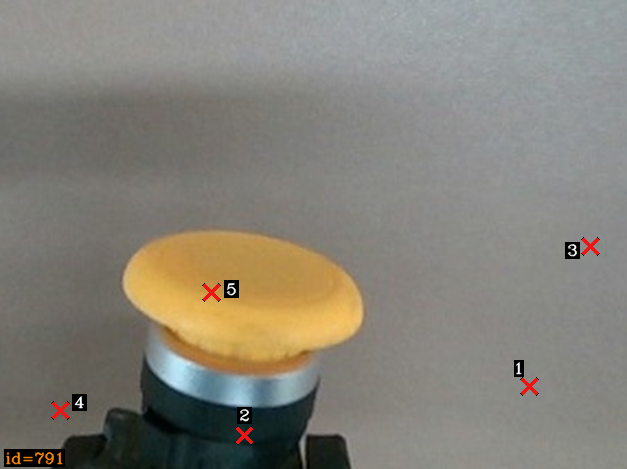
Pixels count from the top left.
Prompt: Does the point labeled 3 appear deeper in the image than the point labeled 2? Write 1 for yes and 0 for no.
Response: 1

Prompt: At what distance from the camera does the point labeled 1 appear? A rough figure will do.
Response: 27 centimetres

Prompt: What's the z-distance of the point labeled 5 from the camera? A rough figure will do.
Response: 13 centimetres

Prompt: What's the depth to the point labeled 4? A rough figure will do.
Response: 28 centimetres

